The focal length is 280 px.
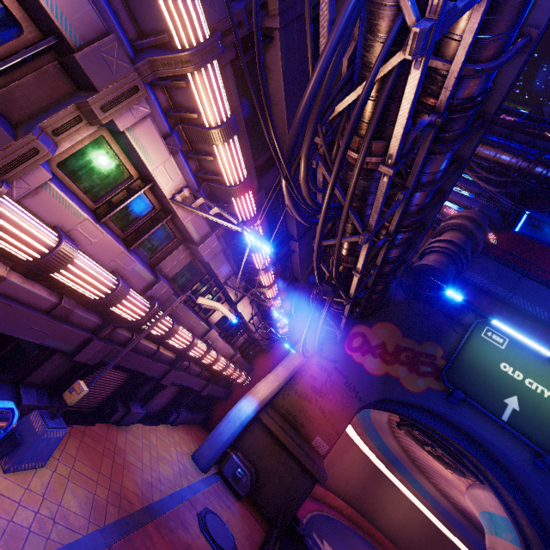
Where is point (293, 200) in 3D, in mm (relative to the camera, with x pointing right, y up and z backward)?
(386, 1554, -5750)

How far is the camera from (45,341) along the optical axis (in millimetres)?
6906

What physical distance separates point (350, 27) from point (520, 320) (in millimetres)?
25693

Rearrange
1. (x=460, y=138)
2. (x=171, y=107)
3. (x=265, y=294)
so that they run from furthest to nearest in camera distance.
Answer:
(x=265, y=294) → (x=460, y=138) → (x=171, y=107)

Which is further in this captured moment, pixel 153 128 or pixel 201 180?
pixel 201 180

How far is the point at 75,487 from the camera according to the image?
7.48m

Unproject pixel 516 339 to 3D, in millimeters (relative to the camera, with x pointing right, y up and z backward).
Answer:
(16013, -4238, -18203)

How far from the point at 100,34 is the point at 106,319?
692cm

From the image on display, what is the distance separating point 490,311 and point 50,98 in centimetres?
2781

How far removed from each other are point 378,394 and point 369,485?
31.3 meters

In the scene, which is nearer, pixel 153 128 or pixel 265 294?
pixel 153 128

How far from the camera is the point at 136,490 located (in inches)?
365

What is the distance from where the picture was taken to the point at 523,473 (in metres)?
16.0

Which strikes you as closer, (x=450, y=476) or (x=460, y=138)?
(x=460, y=138)

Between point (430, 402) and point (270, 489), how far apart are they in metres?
11.3

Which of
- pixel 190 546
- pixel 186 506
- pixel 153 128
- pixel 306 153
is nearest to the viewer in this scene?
pixel 306 153

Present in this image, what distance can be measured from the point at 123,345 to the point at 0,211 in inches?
247

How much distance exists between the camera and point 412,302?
21.0 metres

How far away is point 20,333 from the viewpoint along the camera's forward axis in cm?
631

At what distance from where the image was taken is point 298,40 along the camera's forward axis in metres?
7.55

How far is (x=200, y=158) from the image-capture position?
7355mm

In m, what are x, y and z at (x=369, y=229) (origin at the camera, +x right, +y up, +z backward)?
(2.86, 1.37, -8.37)

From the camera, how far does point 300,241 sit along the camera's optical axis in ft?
48.8
